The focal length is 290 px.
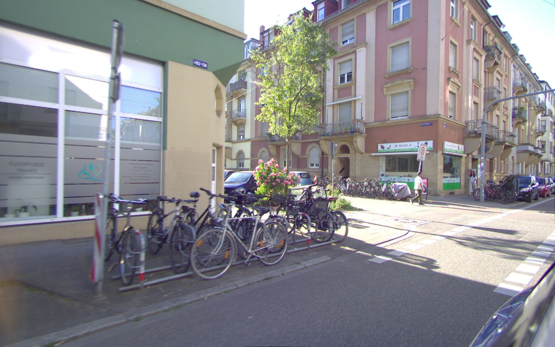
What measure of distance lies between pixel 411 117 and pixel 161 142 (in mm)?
17439

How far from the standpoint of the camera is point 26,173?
547 cm

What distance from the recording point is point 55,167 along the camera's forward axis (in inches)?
227

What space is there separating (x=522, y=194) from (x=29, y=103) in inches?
915

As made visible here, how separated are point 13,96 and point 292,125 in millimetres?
8625

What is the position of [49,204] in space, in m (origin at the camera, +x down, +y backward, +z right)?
(0.65, -5.74, -4.48)

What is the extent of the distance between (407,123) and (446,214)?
10699 mm

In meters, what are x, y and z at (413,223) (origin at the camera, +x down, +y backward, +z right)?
(1.53, -8.64, 4.21)

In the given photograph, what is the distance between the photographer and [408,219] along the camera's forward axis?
9209 mm

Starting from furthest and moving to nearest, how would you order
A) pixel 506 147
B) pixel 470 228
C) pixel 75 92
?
pixel 506 147 → pixel 470 228 → pixel 75 92

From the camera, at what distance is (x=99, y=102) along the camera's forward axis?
6296 millimetres

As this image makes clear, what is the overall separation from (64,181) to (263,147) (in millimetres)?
26470

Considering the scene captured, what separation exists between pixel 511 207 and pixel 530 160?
30720 millimetres

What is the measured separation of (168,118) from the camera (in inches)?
276

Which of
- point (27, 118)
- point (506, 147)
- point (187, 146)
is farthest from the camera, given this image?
point (506, 147)

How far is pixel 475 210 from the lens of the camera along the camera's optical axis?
11.5 meters

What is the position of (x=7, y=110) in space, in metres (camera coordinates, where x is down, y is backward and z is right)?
(-1.72, -8.53, -7.91)

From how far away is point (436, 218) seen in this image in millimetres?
9334

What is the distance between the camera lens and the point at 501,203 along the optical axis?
49.2 feet

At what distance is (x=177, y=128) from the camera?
7.15 meters

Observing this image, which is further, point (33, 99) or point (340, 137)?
point (340, 137)

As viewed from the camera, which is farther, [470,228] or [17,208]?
[470,228]

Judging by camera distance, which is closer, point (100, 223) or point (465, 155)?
point (100, 223)
